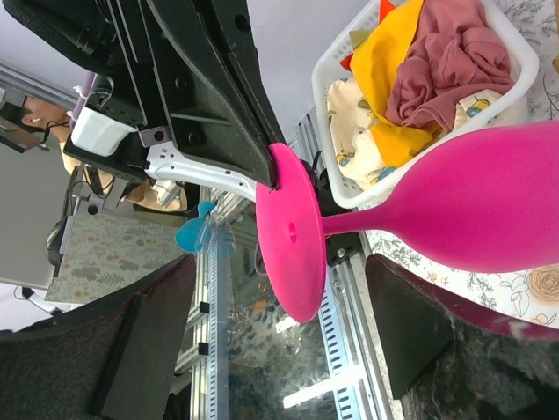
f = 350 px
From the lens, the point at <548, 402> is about 50 mm away.
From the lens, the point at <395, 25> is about 493 mm away.
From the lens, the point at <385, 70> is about 485 mm away.
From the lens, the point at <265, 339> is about 661 mm away.
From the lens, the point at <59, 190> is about 2035 mm away.
